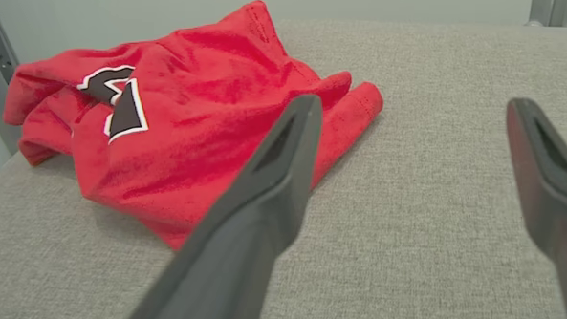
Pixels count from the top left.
Along the camera's viewing axis, point (407, 224) is 10.0 inches out.
The scene depth at point (468, 66) is 14.2 inches.
Point (291, 183) and point (400, 204) differ in depth, and the closer of them is point (291, 183).
Between point (88, 124) and point (407, 224), the distance is 7.6 inches.
The depth of point (180, 145) is 10.9 inches.
Point (128, 203) lies at roughly 10.4 inches from the camera.
Point (88, 124) lies at roughly 12.0 inches from the camera.
